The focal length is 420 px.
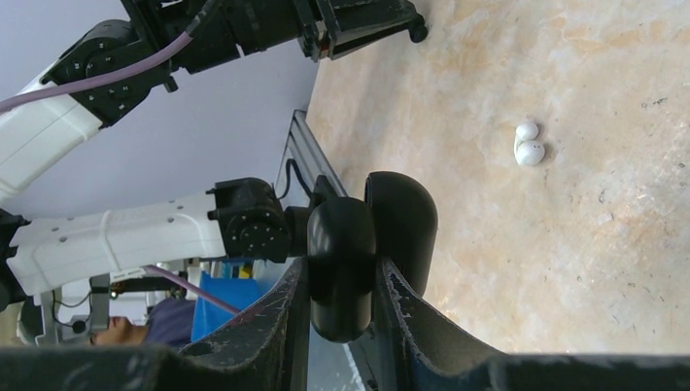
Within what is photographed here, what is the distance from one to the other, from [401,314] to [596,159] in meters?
0.19

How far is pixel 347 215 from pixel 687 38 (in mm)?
185

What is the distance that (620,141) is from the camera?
21.3cm

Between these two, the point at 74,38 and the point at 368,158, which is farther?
the point at 74,38

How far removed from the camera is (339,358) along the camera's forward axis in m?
0.49

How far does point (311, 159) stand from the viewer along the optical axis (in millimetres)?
660

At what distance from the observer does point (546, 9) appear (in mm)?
265

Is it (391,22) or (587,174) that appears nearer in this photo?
(587,174)

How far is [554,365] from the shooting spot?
33 millimetres

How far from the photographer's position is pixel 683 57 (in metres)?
0.19

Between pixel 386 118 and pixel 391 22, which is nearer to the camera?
pixel 391 22

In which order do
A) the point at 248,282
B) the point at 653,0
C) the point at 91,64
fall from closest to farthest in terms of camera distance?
the point at 653,0, the point at 91,64, the point at 248,282

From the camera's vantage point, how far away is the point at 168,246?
1.463 feet

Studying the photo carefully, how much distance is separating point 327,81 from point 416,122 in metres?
0.27

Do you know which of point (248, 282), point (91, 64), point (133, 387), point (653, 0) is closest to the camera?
point (133, 387)

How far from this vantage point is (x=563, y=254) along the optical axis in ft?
0.78

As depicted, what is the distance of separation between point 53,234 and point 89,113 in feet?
0.49

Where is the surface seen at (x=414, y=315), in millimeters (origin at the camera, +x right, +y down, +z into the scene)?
(15, 26, 91)

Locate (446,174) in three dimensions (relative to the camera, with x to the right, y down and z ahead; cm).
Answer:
(8.4, -1.7, 34.6)

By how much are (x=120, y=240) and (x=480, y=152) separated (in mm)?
359

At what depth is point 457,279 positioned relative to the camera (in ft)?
1.06

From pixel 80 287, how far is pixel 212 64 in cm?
66.9

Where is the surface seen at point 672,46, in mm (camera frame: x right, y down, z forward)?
(155, -71, 194)
